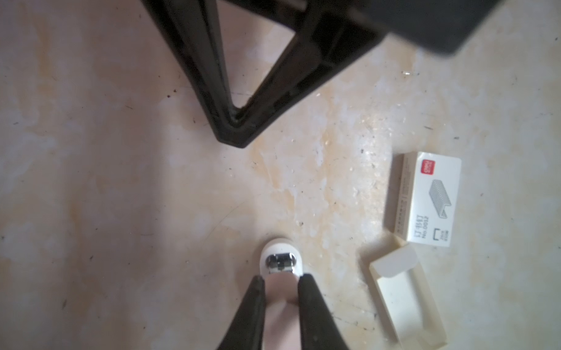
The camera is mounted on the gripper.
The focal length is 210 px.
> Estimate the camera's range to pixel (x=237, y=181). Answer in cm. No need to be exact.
14 centimeters
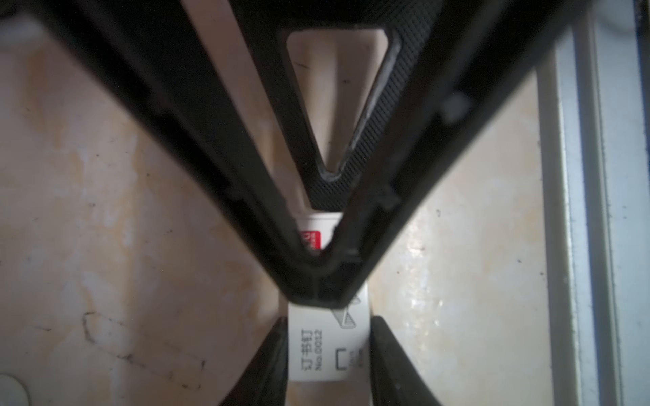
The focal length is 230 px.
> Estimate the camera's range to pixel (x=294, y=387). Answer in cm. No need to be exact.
10 centimeters
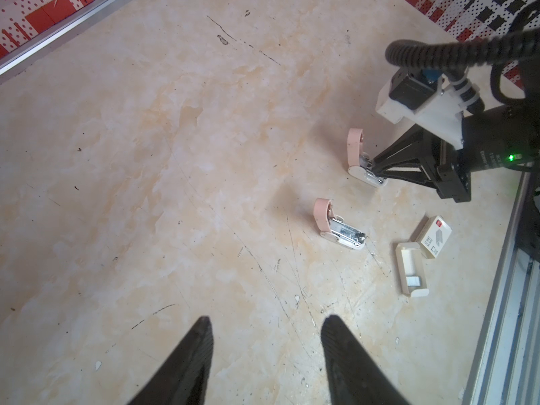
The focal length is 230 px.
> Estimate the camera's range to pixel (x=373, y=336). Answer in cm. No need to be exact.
30 centimeters
